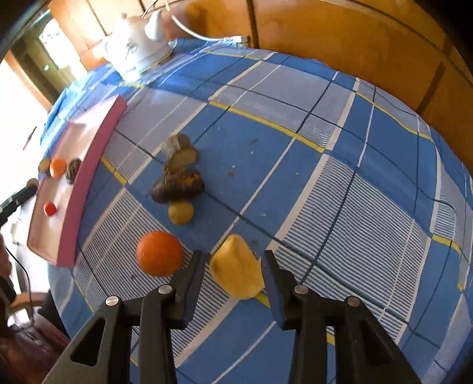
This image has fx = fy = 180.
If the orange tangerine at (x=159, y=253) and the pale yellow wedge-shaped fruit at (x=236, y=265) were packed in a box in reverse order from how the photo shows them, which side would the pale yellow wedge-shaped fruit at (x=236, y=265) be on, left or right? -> Left
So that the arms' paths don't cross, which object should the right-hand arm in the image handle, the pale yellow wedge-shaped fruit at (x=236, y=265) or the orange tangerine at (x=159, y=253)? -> The pale yellow wedge-shaped fruit
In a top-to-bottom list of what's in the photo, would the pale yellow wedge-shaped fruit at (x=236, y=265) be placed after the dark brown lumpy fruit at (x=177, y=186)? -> Yes
